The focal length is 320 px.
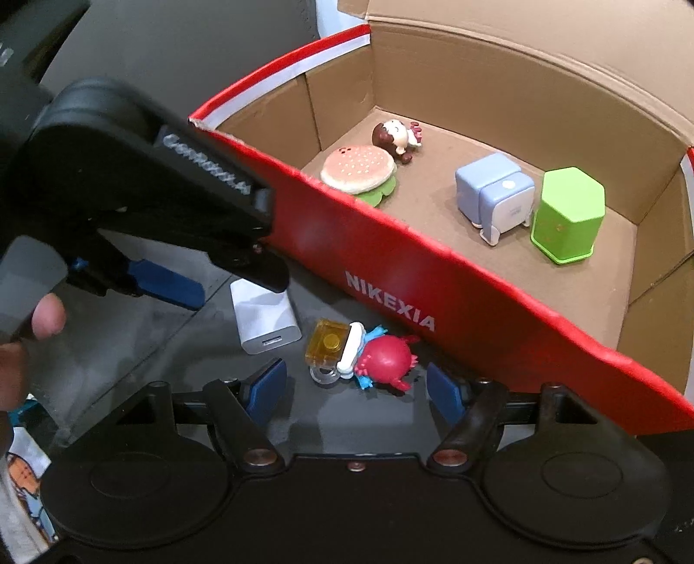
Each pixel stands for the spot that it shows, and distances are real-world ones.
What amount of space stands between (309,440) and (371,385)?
4.9 cm

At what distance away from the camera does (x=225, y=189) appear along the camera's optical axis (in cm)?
8.7

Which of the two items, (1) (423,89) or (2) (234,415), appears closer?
(2) (234,415)

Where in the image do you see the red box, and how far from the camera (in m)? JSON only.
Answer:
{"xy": [391, 278], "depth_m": 0.149}

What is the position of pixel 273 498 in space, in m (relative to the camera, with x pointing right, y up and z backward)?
(-0.014, -0.036, -0.044)

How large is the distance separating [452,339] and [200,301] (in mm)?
144

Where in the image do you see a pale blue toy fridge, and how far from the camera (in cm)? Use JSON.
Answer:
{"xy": [495, 198], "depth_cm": 19.2}

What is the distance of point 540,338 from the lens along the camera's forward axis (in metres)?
0.100

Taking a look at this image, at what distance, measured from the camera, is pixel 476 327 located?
13.0cm

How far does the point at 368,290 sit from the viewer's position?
0.594ft

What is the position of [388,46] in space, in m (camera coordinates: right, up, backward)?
(0.030, 0.229, -0.254)

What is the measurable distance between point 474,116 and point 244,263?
254mm

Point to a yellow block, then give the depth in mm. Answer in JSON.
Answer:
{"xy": [326, 343], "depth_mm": 177}

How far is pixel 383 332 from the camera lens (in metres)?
0.188

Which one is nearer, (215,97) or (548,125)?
(215,97)

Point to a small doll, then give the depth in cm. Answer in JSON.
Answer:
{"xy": [397, 139], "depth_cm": 25.7}

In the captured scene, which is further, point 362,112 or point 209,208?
point 362,112

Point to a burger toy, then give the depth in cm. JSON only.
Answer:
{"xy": [358, 172], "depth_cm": 23.0}

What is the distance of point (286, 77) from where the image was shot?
205 mm

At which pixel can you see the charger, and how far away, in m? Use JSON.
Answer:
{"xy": [265, 323], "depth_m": 0.191}

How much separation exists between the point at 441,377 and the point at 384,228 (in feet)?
0.189

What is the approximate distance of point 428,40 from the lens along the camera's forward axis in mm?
226

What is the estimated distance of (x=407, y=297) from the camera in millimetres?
154
